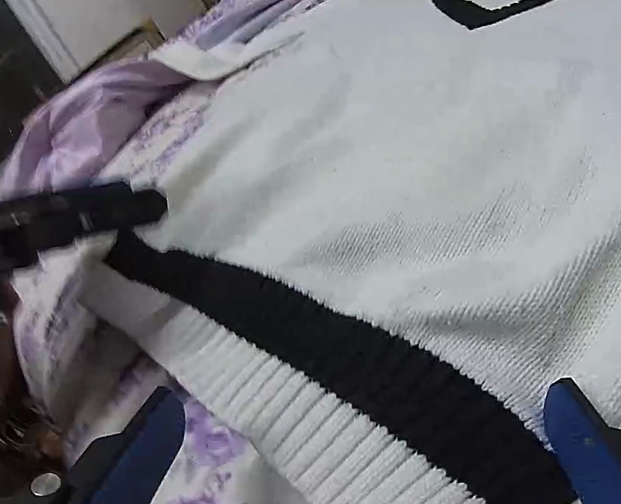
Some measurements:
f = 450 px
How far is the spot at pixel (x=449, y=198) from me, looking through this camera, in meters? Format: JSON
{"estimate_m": 0.160}

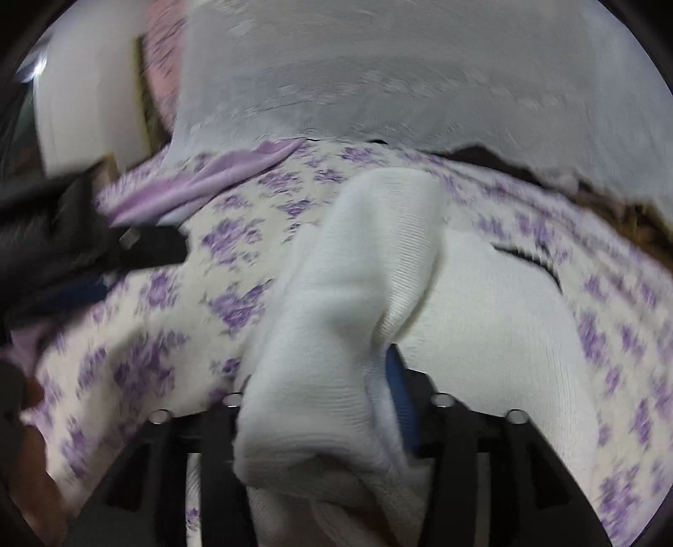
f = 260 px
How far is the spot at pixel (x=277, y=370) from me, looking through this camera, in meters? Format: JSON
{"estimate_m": 0.082}

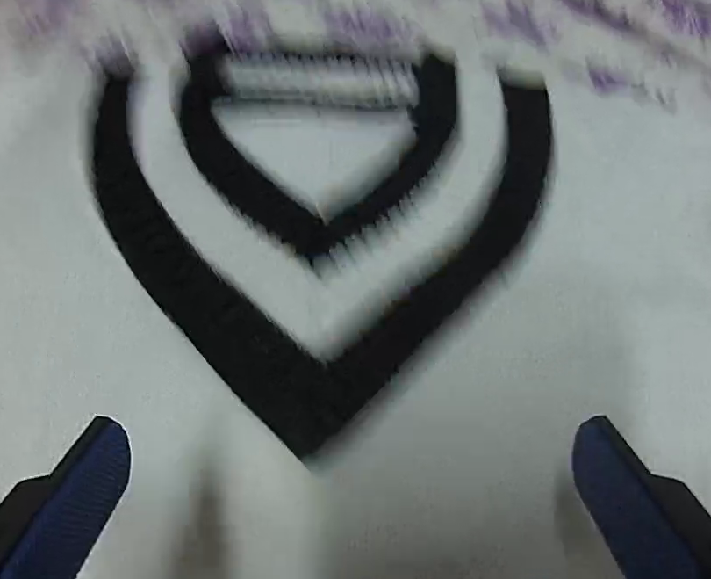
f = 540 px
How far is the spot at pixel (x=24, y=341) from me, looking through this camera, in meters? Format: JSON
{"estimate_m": 0.167}

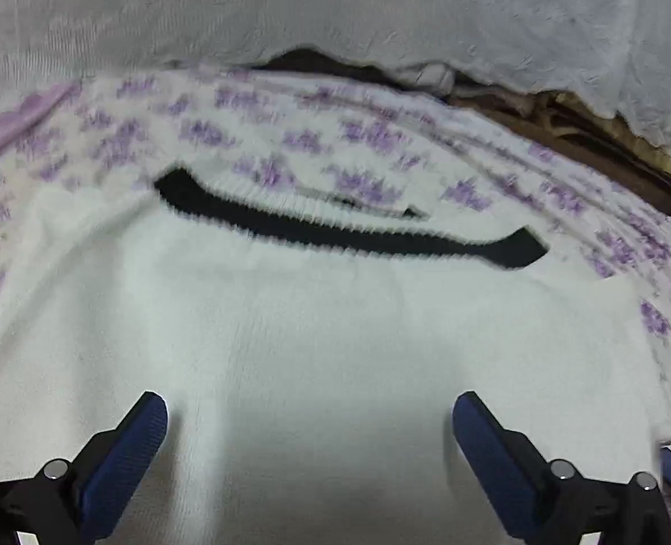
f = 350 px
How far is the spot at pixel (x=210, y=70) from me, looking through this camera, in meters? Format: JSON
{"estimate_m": 0.417}

